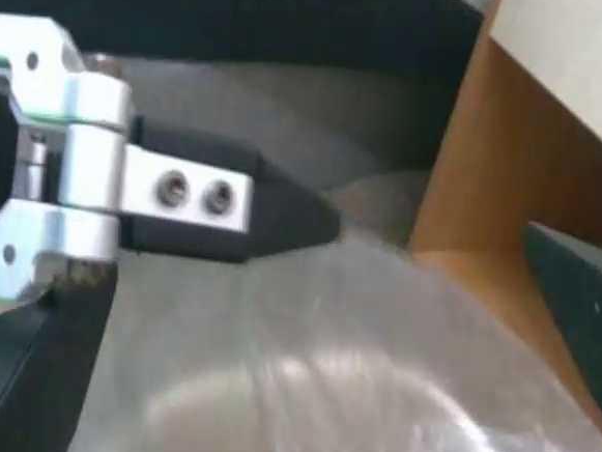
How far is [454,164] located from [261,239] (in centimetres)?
47.9

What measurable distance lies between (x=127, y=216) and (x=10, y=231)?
21mm

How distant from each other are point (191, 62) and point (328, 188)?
30.4 centimetres

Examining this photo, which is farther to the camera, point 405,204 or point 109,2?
point 405,204

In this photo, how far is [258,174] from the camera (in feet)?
0.400

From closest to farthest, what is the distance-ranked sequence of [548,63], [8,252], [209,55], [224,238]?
[8,252], [224,238], [548,63], [209,55]

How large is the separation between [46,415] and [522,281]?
24.50 inches

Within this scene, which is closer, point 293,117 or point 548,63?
point 548,63

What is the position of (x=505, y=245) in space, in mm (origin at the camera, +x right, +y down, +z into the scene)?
(264, 18, 665)

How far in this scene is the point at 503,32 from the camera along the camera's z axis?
467 millimetres

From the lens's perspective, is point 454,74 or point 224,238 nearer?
point 224,238

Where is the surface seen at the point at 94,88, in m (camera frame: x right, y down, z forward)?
(-0.036, -0.018, 0.086)

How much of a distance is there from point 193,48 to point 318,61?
0.150m

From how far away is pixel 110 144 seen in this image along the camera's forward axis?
0.089 meters

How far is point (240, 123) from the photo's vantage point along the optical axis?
60.5 centimetres

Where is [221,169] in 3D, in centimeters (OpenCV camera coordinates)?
(-1.7, -0.9, 10.8)

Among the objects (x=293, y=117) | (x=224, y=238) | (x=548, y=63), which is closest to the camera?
(x=224, y=238)

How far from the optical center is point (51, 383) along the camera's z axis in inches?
3.63

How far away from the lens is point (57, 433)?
0.309 feet

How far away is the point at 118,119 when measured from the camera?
0.089m

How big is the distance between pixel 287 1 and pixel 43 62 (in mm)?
451

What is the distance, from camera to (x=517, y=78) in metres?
0.525

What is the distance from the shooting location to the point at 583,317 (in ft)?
0.351
